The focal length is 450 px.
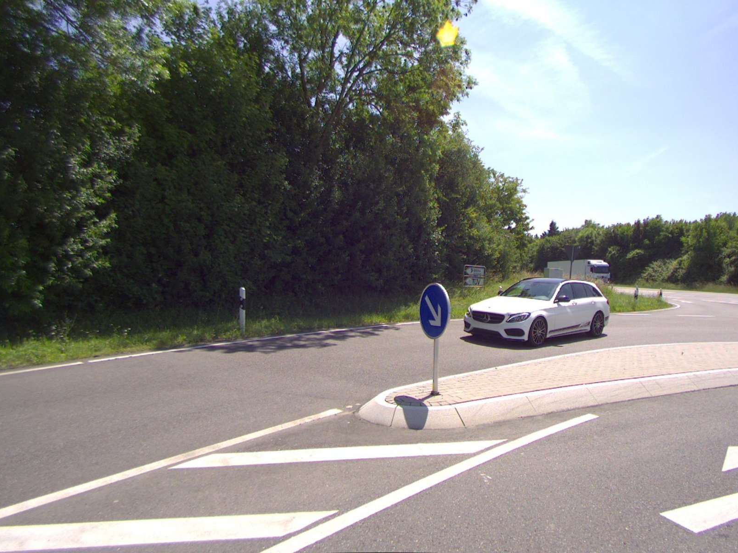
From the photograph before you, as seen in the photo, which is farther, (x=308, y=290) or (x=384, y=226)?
(x=384, y=226)

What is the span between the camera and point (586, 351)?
814 centimetres

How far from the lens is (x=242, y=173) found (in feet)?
44.5

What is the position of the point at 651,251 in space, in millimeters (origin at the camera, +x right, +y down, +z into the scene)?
(48073, -4030, 75695)

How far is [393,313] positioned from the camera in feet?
45.5

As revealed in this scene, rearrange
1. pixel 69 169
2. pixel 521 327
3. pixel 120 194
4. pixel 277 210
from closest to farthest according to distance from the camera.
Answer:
pixel 69 169
pixel 521 327
pixel 120 194
pixel 277 210

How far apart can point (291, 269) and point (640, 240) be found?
7935cm

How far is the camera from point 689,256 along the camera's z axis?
62.7 m

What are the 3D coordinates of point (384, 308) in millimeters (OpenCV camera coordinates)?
(576, 1078, 15897)

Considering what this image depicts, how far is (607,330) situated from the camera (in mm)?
12110

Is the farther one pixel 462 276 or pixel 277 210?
pixel 462 276

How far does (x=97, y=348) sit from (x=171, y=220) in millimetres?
4923

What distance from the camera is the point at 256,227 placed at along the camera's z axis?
555 inches

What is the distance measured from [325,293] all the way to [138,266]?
6255 millimetres

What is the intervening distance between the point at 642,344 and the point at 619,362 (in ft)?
7.89

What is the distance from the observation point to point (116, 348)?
8.24 m

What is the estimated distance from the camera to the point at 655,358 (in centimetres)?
734

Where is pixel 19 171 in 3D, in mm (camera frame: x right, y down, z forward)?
(-7550, -2194, 10143)

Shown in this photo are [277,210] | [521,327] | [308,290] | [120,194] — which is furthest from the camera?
[308,290]

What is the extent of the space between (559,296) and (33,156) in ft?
37.6

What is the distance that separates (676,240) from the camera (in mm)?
63015

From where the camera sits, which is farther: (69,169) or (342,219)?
(342,219)

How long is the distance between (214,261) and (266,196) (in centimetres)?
274
